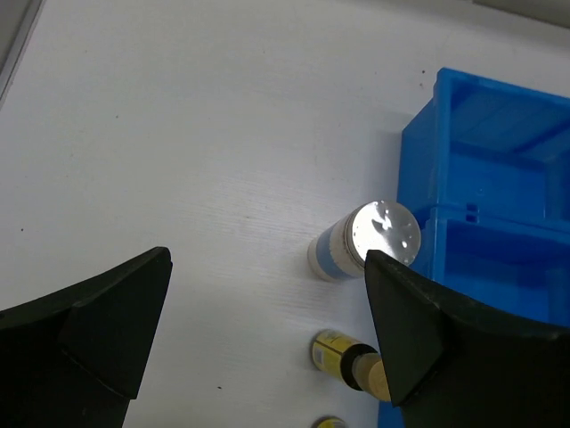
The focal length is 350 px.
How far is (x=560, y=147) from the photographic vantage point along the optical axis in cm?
44.9

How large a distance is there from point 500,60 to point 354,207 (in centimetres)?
33.6

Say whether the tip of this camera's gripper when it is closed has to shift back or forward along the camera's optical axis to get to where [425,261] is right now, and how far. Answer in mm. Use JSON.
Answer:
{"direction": "forward", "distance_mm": 176}

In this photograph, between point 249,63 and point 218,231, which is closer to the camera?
point 218,231

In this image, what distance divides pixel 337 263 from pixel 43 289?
30.5 cm

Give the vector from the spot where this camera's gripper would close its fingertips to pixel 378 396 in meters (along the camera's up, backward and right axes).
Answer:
(-0.106, -0.089, 0.075)

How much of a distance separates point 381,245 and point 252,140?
0.231 metres

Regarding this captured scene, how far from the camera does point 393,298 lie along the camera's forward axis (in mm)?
111

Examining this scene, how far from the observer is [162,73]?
43.8cm

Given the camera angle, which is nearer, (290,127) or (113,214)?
(113,214)

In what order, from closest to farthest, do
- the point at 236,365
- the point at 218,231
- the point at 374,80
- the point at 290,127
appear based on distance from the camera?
the point at 236,365
the point at 218,231
the point at 290,127
the point at 374,80

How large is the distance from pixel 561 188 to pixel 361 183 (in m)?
0.265

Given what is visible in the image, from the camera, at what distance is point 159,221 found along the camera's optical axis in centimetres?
39.4

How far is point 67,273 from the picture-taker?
0.368 meters

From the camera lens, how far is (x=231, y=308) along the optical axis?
382 mm

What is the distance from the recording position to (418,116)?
41.8cm

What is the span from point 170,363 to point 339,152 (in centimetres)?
31.3

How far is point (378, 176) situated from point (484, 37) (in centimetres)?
29.7

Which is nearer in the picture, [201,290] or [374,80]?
[201,290]

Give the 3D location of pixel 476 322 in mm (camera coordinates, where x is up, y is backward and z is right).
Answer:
(-21, -71, 41)

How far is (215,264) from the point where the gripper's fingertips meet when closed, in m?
0.253

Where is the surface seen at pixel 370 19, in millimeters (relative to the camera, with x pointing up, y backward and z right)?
(287, -502, 134)

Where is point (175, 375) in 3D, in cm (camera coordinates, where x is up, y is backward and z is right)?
(-16.3, -35.9, -10.6)

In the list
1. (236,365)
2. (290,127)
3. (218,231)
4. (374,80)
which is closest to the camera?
(236,365)

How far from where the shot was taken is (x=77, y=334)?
3.28 inches

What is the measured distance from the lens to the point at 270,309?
0.387m

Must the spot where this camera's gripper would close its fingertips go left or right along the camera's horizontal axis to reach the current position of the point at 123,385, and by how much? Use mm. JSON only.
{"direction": "left", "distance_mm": 43}
